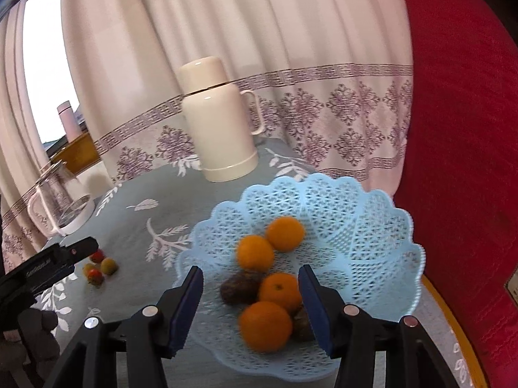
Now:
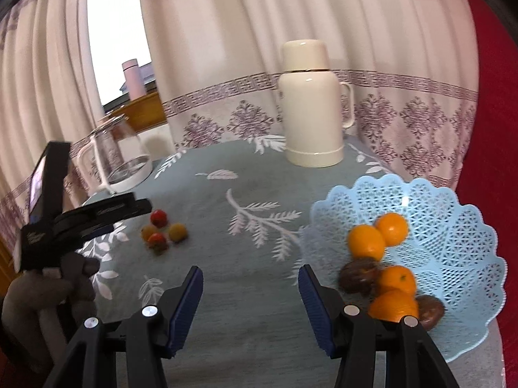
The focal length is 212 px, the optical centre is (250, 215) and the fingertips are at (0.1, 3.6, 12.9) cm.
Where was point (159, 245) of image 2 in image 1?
[95, 279]
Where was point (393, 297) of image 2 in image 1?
[254, 310]
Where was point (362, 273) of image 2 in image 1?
[230, 286]
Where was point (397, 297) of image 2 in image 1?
[260, 310]
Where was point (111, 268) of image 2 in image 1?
[66, 305]
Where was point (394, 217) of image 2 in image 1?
[286, 221]
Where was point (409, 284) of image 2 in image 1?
[285, 292]
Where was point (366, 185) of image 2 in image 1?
[256, 194]
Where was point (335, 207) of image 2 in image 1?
[223, 223]
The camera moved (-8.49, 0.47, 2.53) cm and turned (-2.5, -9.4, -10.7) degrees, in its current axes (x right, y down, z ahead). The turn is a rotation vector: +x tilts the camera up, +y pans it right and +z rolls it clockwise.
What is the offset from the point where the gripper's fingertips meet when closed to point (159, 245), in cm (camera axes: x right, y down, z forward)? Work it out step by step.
Match in image 1: (95, 279)
Lens distortion: too large to triangulate
Depth ≈ 26.5 cm
Right of the camera ≈ -12.4 cm
Down from the camera ≈ 4.0 cm
From the fingertips = (right, down, depth) - fingertips = (-12.4, 4.0, 26.5) - (0.1, 3.6, 12.9) = (-12.5, 0.4, 13.6) cm
If I closed now, would that point be between the fingertips? no
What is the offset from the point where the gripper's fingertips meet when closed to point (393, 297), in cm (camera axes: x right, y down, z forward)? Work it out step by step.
Match in image 1: (254, 310)
Lens distortion: too large to triangulate
Depth ≈ 11.5 cm
Right of the camera ≈ 10.0 cm
Down from the camera ≈ 5.8 cm
From the fingertips = (right, down, depth) - fingertips = (10.0, 5.8, 11.5) - (0.1, 3.6, 12.9) = (9.9, 2.2, -1.4) cm
If I closed now, would that point be between the fingertips? no
